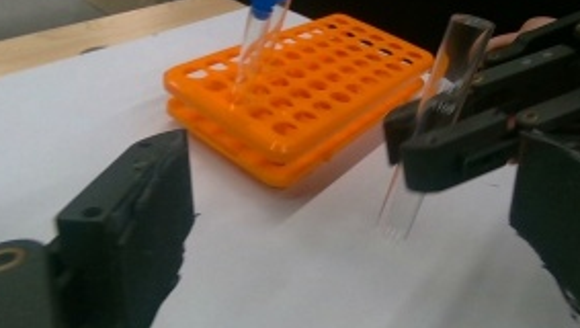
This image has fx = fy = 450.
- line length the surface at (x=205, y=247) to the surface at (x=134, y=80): 20.1 centimetres
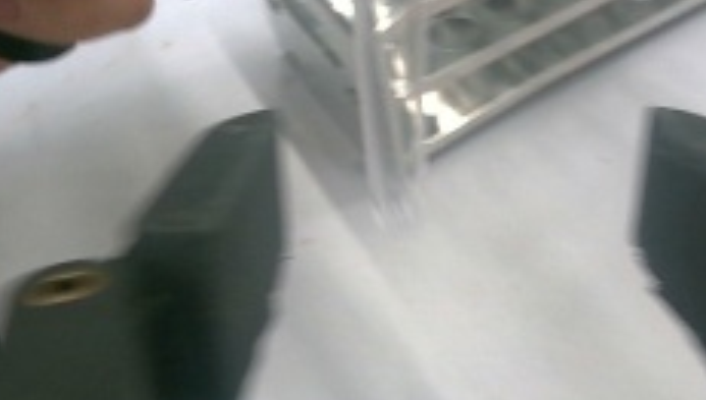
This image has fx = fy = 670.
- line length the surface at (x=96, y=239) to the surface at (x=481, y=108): 15.3 centimetres
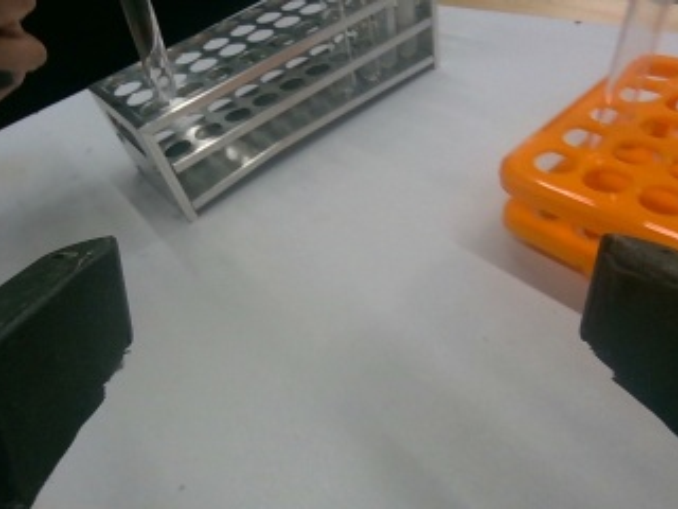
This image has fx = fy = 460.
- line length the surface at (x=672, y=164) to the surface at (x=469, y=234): 9.3 centimetres
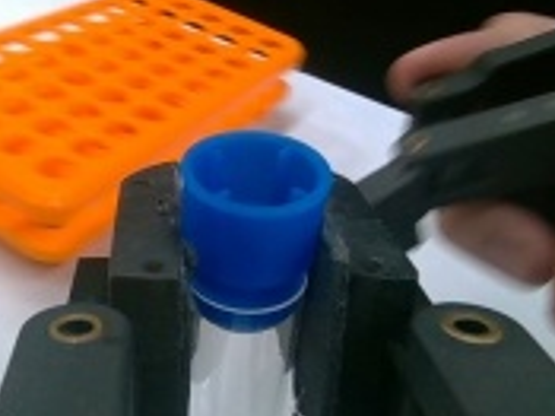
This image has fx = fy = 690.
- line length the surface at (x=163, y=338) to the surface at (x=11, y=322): 20.7 centimetres
